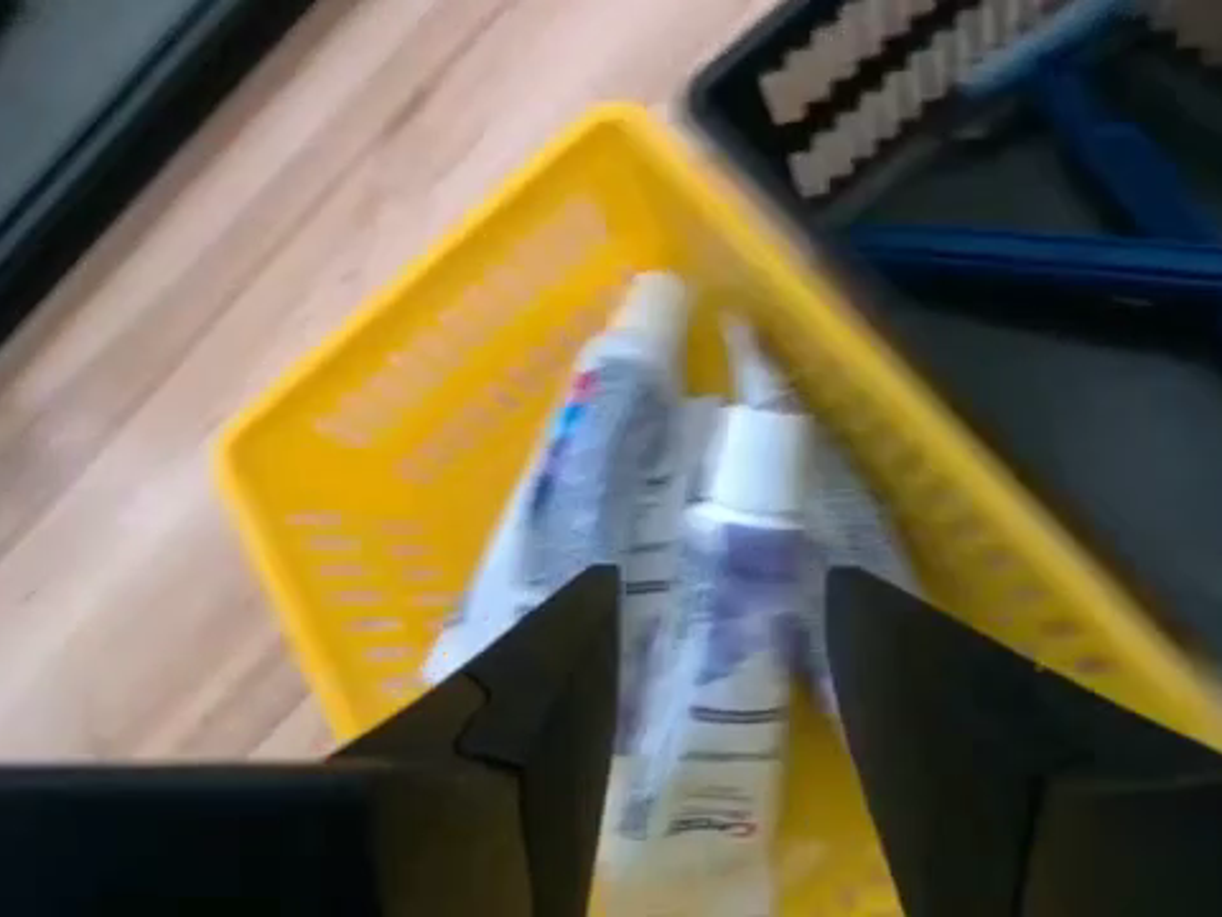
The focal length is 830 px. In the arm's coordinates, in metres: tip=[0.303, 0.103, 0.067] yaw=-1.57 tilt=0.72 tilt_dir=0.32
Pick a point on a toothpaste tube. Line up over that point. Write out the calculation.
Toothpaste tube: pixel (696, 638)
Going straight down, the gripper lands at: (772, 644)
Error right in the picture ~ -0.013 m
Error up in the picture ~ 0.001 m
Picture right, in the arm's axes = (cos(yaw), sin(yaw)) = (cos(-1.57), sin(-1.57)) = (0.001, -1.000)
Picture up, in the arm's axes = (-sin(yaw), cos(yaw)) = (1.000, 0.001)
Move = error right * picture right + error up * picture up = -0.013 * (0.001, -1.000) + 0.001 * (1.000, 0.001) = (0.001, 0.013) m
Target = tip + move = (0.303, 0.103) + (0.001, 0.013) = (0.304, 0.116) m
Length of the move = sqrt(0.001**2 + 0.013**2) = 0.013 m
Lined up to begin with (within 0.02 m)? 0.013 < 0.02, so yes
